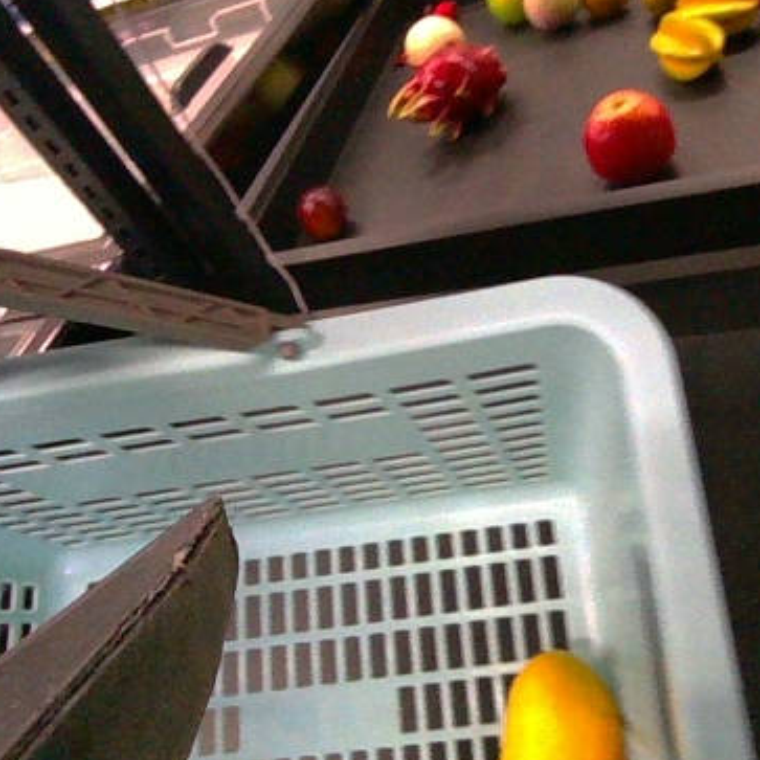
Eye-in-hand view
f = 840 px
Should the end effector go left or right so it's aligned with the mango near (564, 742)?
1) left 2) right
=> 2
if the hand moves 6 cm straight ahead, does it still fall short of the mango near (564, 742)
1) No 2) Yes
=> 2
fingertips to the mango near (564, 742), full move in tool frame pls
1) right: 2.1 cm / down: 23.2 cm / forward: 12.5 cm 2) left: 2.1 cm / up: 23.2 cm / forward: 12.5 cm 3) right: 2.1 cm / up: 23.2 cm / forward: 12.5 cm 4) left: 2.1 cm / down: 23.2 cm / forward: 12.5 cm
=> 1
